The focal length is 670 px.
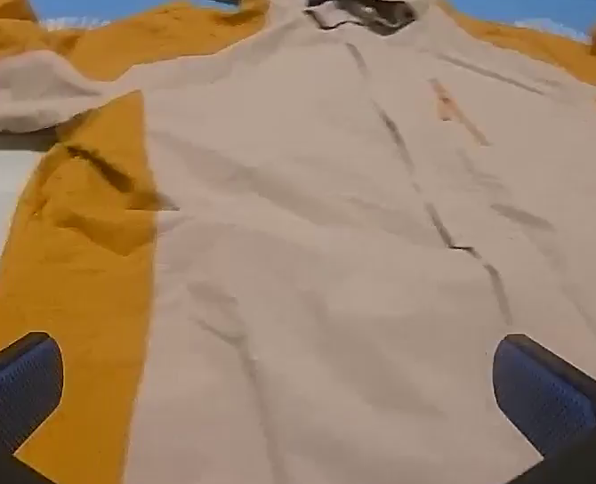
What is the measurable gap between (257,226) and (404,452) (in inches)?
7.77

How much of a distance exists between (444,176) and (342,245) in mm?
124

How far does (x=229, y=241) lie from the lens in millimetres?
428

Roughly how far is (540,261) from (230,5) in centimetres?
55.9

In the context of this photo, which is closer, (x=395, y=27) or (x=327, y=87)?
(x=327, y=87)

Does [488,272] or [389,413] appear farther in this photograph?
[488,272]

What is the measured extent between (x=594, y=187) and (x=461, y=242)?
0.164m

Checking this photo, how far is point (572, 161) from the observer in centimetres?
54.1

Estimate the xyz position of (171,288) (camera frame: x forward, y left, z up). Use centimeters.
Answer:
(39.3, 7.6, -2.9)

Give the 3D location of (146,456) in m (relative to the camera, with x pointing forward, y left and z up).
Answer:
(0.303, 0.073, -0.105)

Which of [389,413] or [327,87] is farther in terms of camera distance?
[327,87]

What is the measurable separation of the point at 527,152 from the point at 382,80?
162 millimetres

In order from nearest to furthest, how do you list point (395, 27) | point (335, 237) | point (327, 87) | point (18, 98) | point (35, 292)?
1. point (35, 292)
2. point (335, 237)
3. point (18, 98)
4. point (327, 87)
5. point (395, 27)

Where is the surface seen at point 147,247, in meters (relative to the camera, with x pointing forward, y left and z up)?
(0.418, 0.097, -0.004)

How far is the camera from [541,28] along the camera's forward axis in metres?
0.812

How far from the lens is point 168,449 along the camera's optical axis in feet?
1.003

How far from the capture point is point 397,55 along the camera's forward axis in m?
0.682

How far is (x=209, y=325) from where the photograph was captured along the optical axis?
371 millimetres

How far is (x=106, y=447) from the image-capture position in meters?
0.305

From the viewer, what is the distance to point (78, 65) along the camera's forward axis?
63.0cm

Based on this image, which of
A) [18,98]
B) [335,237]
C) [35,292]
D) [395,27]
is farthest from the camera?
[395,27]

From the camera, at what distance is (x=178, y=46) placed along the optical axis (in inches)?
25.41

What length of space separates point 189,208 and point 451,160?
0.217 metres
